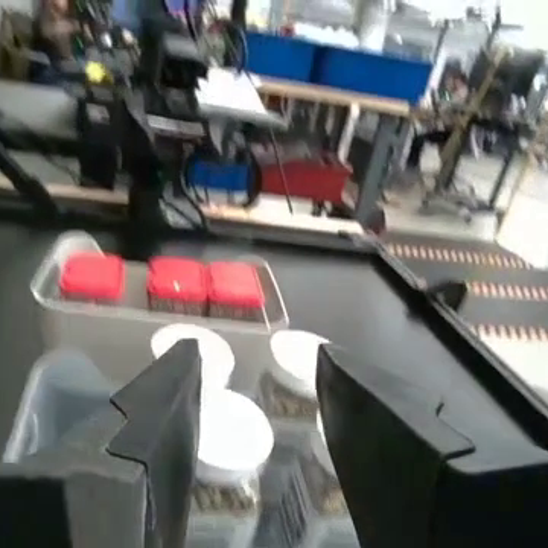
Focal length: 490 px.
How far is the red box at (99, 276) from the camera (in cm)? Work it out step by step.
True size ≈ 5.0 cm
Endpoints: (62, 273), (124, 279)
Apparent size = √((124 - 62)² + (279 - 273)²) = 62 px
Depth = focal length · true size / apparent size = 490 · 5.0 / 62 = 39.5 cm
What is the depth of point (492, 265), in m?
3.537
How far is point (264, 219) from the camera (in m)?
0.881
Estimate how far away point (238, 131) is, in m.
0.557
